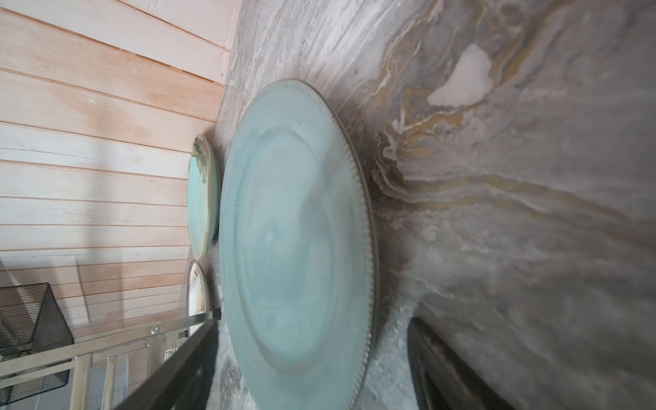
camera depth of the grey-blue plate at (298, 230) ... 16 cm
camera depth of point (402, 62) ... 11 cm
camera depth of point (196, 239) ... 42 cm
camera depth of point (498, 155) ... 8 cm
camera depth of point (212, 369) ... 7 cm
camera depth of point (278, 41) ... 21 cm
